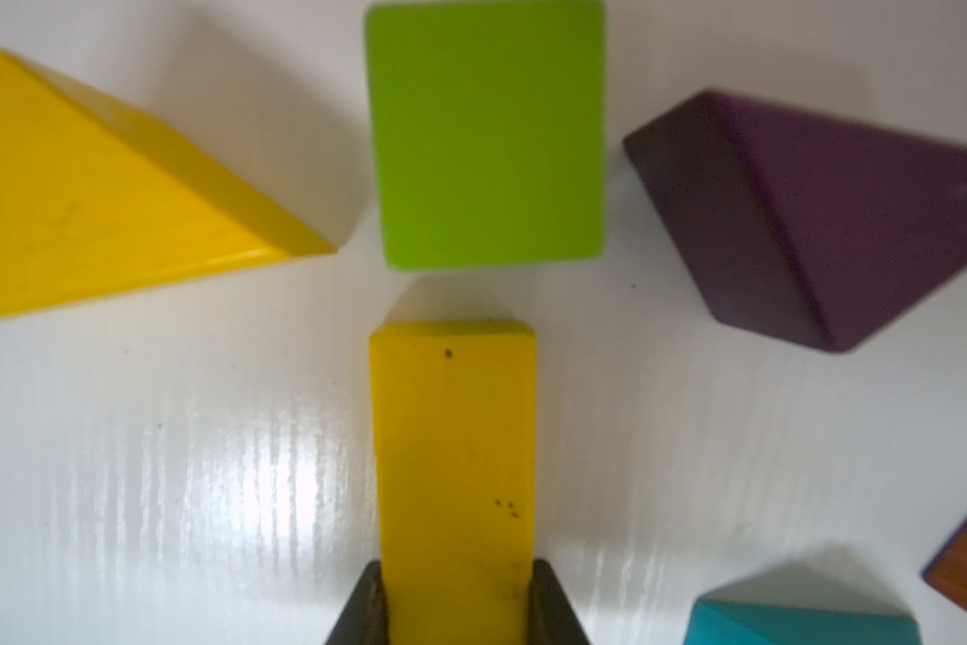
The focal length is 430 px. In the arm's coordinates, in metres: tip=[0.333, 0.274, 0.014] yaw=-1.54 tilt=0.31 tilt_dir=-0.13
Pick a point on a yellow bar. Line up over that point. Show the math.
Yellow bar: at (453, 374)
Going straight down, the gripper lands at: (455, 589)
Gap right in the picture ≈ -0.002 m
Gap up in the picture ≈ 0.048 m
Picture right, in the arm's axes = (cos(yaw), sin(yaw)) = (cos(-1.54), sin(-1.54)) = (0.031, -1.000)
Picture up, in the arm's axes = (-sin(yaw), cos(yaw)) = (1.000, 0.031)
Move = gap right * picture right + gap up * picture up = -0.002 * (0.031, -1.000) + 0.048 * (1.000, 0.031) = (0.048, 0.003) m
New position = tip + move = (0.333, 0.274) + (0.048, 0.003) = (0.381, 0.277) m
Length of the move = sqrt(0.048^2 + 0.003^2) = 0.048 m
Already lined up (within 0.02 m)? 0.048 >= 0.02, so no
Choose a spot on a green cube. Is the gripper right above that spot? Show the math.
Green cube: at (483, 73)
Going straight down, the gripper lands at: (455, 589)
Gap right in the picture ≈ 0.002 m
Gap up in the picture ≈ 0.089 m
Picture right, in the arm's axes = (cos(yaw), sin(yaw)) = (cos(-1.54), sin(-1.54)) = (0.031, -1.000)
Picture up, in the arm's axes = (-sin(yaw), cos(yaw)) = (1.000, 0.031)
Move = gap right * picture right + gap up * picture up = 0.002 * (0.031, -1.000) + 0.089 * (1.000, 0.031) = (0.089, 0.001) m
New position = tip + move = (0.333, 0.274) + (0.089, 0.001) = (0.422, 0.275) m
Length of the move = sqrt(0.089^2 + 0.001^2) = 0.089 m
Lined up (within 0.02 m)? 0.089 >= 0.02, so no
